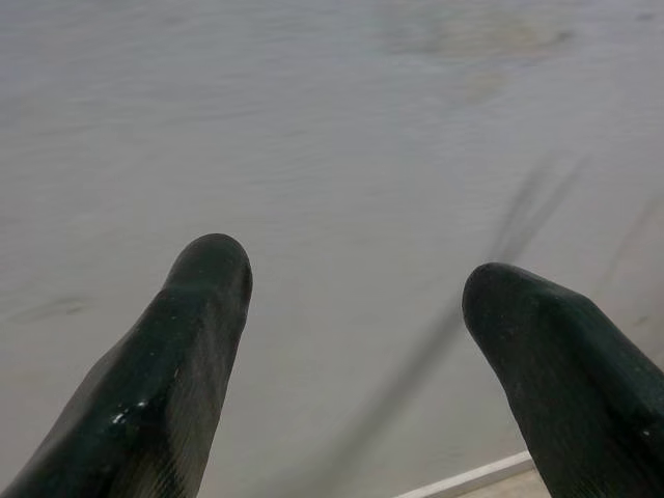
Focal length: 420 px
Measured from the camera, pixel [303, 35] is 19 centimeters away.
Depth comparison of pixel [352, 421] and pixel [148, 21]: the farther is pixel [352, 421].
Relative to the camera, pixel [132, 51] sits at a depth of 17 centimeters.
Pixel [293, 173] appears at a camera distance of 23 centimeters.
